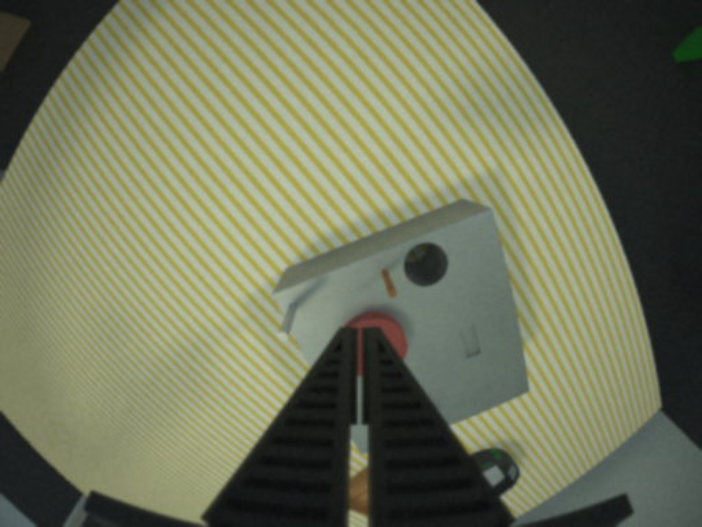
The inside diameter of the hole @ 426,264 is 3.2 cm.
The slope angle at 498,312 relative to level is 0 deg.
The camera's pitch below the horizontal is 74 deg.
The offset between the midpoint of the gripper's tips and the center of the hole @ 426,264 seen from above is 5.3 cm.
